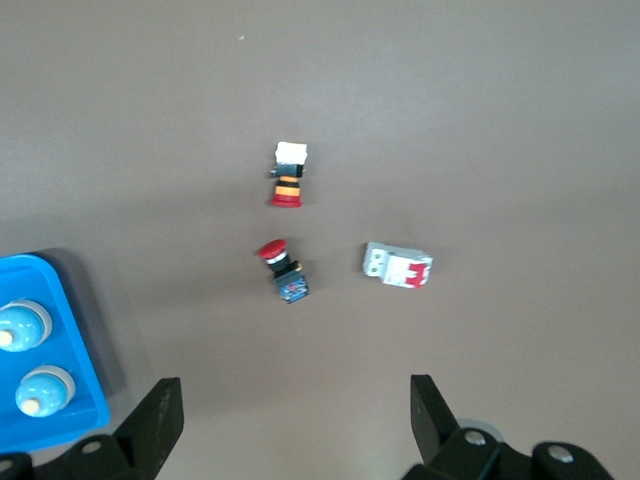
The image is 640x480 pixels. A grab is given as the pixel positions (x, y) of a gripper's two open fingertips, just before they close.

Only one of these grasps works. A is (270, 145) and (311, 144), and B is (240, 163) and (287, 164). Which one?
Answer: A

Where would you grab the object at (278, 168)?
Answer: [[263, 172], [310, 175]]

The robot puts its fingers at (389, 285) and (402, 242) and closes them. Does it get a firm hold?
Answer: Yes

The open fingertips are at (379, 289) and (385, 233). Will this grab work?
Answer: Yes

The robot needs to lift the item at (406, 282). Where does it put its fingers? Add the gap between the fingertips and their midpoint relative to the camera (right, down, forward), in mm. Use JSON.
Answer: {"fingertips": [[392, 285], [402, 242]], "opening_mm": 58, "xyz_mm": [94, 29, 489]}

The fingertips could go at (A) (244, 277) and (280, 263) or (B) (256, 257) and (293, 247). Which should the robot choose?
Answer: B

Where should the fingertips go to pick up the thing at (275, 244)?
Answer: [[266, 277], [307, 257]]

